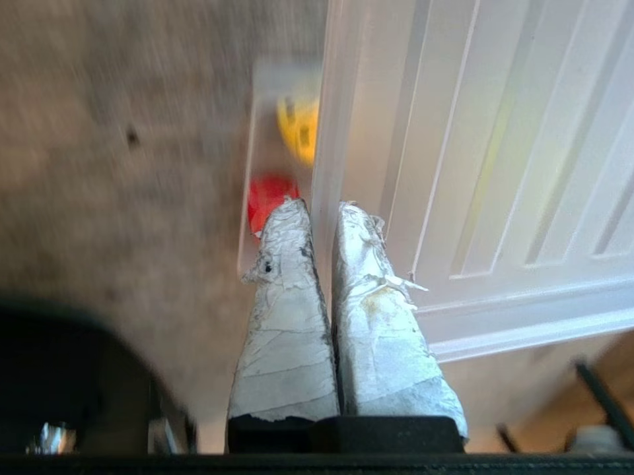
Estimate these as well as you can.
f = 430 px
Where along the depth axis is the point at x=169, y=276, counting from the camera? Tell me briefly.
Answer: About 48.3 cm.
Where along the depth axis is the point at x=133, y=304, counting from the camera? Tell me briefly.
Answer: About 50.5 cm.
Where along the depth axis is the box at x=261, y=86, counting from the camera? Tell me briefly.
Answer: About 34.2 cm.
